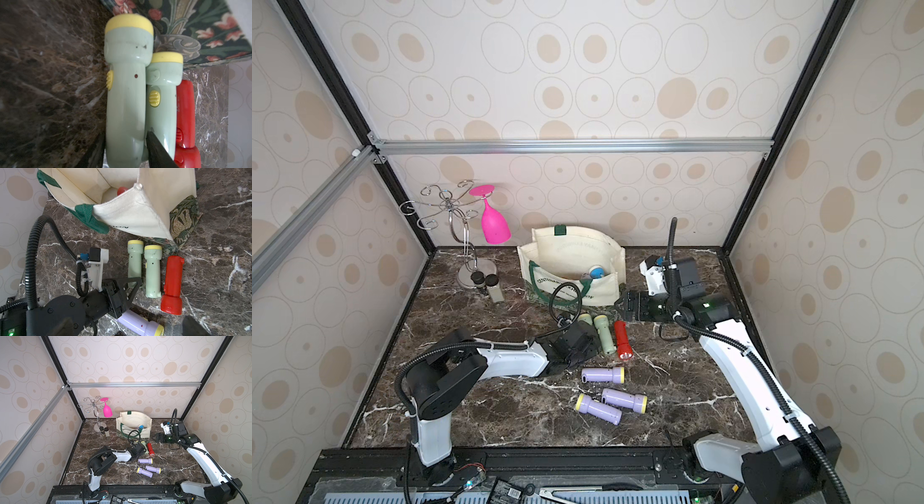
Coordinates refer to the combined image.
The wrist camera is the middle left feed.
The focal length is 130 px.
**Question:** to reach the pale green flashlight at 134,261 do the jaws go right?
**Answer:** Yep

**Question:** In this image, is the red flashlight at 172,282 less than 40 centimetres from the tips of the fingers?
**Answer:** Yep

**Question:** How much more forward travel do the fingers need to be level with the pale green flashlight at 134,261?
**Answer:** Roughly 0.225 metres

